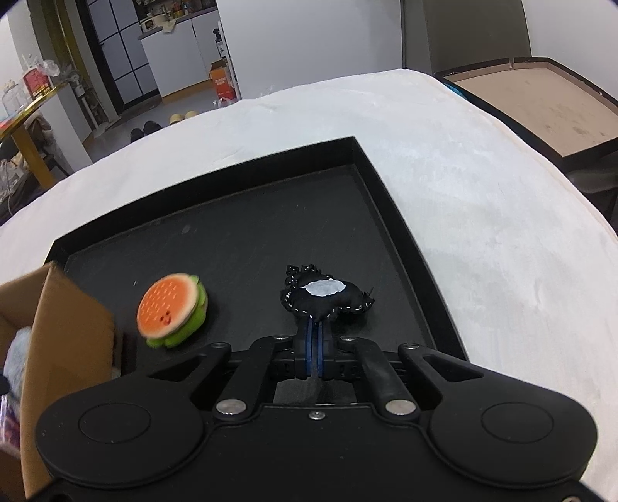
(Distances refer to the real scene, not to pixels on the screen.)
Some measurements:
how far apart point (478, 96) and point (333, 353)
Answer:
50.9 centimeters or so.
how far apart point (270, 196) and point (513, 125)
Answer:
36.1 centimeters or so.
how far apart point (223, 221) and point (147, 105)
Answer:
286.3 centimeters or so.
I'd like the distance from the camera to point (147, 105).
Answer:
Depth: 218.9 centimeters.
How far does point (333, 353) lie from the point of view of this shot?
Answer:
Depth: 10.2 centimeters.
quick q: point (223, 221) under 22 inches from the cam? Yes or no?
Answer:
yes
